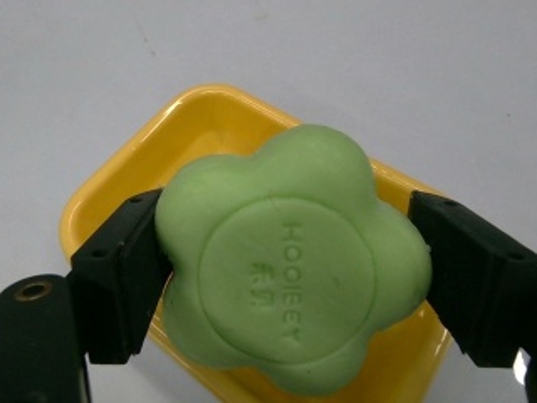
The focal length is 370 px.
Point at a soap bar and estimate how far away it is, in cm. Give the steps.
Pixel: (299, 257)
Opposite edges: (206, 157), (355, 375)
Span in pixels = √((355 - 206)² + (375 - 157)²) = 264 px
Real span ≈ 5.4 cm
Depth = focal length · real span / span in pixels = 370 · 5.4 / 264 = 7.6 cm
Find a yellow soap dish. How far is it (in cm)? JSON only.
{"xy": [215, 121], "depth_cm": 16.1}
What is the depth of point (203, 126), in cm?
16.2
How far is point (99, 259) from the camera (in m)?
0.065
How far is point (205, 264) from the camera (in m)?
0.072
